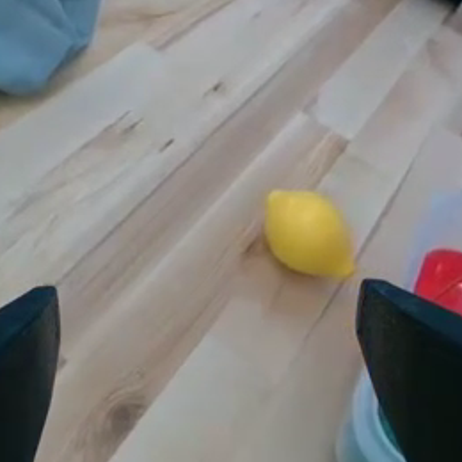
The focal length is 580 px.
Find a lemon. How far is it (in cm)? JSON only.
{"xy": [308, 231], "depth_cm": 31.5}
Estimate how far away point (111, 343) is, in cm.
28.8
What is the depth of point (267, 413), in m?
0.282
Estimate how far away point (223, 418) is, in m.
0.276
